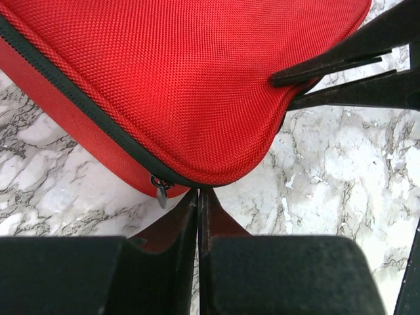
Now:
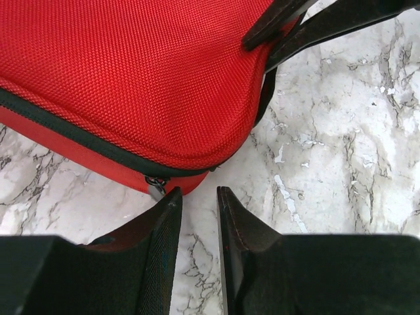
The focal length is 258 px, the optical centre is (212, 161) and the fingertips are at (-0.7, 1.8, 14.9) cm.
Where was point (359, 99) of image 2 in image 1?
[364, 155]
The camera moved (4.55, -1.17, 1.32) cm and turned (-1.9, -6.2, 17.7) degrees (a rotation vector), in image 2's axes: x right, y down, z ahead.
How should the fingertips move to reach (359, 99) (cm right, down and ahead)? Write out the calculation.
Same point in image 1: (364, 155)
Lens distortion: small
With the camera's turn undone = (364, 155) rotated by (1.9, 6.2, -17.7) degrees = (393, 92)
Parallax in x = 393 - 359 = 34 px
Pixels from centre = 393 - 212 = 181 px
Depth = (focal length * move right - pixels from centre * move ahead) / parallax = (258 * 4.55 - 181 * 1.32) / 34 = (1173.9 - 238.92) / 34 = 934.98 / 34 = 27.5 cm
Right of the camera ~ 15.9 cm
Down from the camera ~ -6.6 cm
Offset = (right, down, depth) - fingertips = (15.9, -6.6, 27.5) - (-0.7, 1.8, 14.9) = (16.6, -8.4, 12.6) cm
If I closed now, would that point be between the fingertips? no
